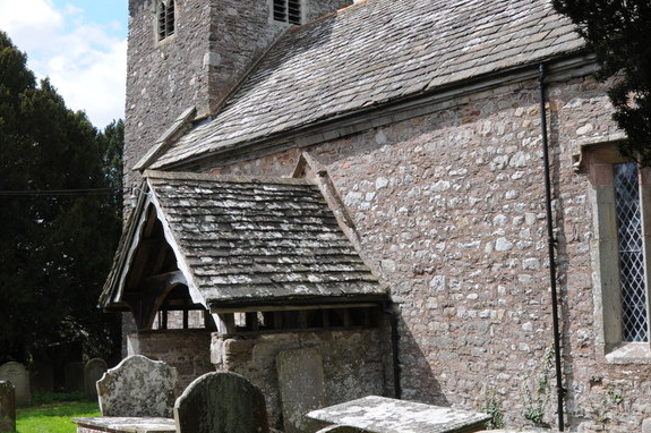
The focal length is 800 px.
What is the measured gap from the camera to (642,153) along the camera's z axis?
5.49 m

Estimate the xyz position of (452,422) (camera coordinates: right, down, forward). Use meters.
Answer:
(1.09, 1.79, 7.13)

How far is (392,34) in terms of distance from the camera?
14220 mm

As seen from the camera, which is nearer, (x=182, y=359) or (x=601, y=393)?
(x=601, y=393)

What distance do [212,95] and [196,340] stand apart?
7.67 m

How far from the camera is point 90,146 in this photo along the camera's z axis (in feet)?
77.9

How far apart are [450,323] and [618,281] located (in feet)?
7.38

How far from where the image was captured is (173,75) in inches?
747

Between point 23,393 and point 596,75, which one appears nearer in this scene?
point 596,75

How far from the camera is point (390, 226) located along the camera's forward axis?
38.6 feet

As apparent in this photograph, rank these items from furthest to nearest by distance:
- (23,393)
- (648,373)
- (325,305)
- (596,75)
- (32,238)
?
1. (32,238)
2. (23,393)
3. (325,305)
4. (648,373)
5. (596,75)

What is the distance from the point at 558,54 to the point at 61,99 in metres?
17.9

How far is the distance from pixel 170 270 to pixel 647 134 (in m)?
8.23

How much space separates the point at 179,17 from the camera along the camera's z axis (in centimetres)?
1902

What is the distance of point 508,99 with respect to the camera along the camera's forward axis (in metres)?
10.4

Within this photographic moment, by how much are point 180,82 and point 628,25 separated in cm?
1474

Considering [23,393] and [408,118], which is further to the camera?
[23,393]

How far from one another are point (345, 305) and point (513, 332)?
223 cm

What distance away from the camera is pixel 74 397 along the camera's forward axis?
19521 millimetres

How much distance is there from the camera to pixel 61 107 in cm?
2344

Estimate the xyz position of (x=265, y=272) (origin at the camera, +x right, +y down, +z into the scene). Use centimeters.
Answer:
(-78, 72, 1036)

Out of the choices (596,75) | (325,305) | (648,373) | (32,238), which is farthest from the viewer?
(32,238)

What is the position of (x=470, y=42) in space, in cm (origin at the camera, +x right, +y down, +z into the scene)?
(203, -247, 1170)
